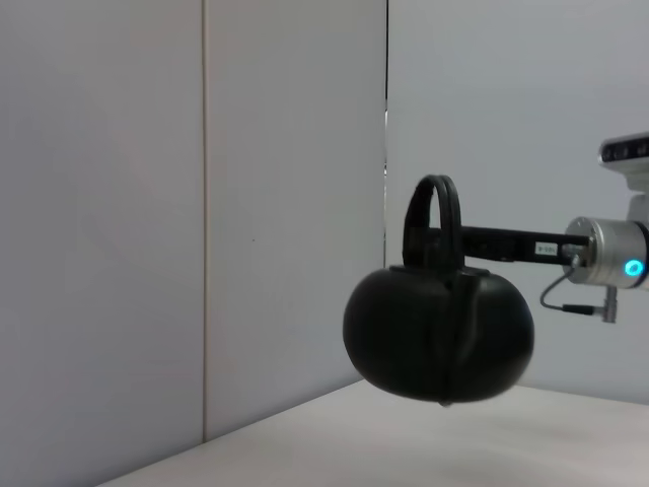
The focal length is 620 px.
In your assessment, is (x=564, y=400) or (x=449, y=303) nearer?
(x=449, y=303)

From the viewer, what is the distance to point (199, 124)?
0.63 m

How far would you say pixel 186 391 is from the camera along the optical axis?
0.63 meters

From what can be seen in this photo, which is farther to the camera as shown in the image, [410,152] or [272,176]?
[410,152]

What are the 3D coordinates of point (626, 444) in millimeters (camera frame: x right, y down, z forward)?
(314, 203, 634)

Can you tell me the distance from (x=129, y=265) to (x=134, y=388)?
11.5 cm

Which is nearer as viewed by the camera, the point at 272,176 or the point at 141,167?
the point at 141,167

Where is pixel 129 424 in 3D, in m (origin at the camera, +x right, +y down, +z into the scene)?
(-0.173, 0.165, 0.574)

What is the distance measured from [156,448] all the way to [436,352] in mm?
318

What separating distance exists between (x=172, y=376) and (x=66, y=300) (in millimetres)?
144

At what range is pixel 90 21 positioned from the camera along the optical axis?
1.722 ft

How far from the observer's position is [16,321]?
0.48 m

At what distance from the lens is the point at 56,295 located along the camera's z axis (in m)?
0.51

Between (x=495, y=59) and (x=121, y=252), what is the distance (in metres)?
0.58

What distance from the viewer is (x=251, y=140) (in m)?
0.69

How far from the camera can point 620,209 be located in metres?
0.78

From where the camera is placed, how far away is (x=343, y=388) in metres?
0.86
